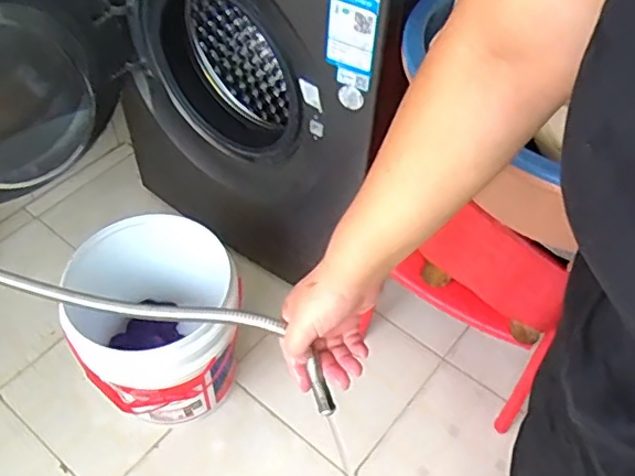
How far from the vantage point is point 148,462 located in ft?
3.583

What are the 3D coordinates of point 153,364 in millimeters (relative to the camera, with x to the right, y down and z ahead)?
(-239, 185, 910)

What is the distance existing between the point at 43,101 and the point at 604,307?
113.8 cm

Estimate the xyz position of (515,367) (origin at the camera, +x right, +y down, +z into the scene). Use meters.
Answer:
(0.384, 0.252, 1.214)

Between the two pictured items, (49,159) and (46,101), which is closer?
(49,159)

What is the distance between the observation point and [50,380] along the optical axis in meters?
1.182

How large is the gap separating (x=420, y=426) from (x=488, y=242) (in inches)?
18.92

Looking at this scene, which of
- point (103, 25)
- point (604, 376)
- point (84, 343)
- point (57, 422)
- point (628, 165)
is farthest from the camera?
point (57, 422)

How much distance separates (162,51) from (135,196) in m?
0.580

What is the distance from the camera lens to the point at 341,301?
0.501 metres

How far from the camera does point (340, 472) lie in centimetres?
108.8

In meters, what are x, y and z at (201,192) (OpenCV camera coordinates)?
(-0.240, -0.094, 1.284)

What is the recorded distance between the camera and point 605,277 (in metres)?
0.243

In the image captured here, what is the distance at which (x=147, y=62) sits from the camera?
1135 mm

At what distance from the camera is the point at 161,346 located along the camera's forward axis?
2.906ft

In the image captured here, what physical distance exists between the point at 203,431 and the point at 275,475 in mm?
151

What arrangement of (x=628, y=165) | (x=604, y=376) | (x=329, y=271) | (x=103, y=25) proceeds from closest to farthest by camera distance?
(x=628, y=165) < (x=604, y=376) < (x=329, y=271) < (x=103, y=25)

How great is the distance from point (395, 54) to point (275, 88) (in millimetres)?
604

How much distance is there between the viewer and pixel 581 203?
0.253 metres

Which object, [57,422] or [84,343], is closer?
[84,343]

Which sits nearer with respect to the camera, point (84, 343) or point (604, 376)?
point (604, 376)

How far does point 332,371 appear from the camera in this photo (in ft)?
1.794

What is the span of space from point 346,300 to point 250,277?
0.810 meters
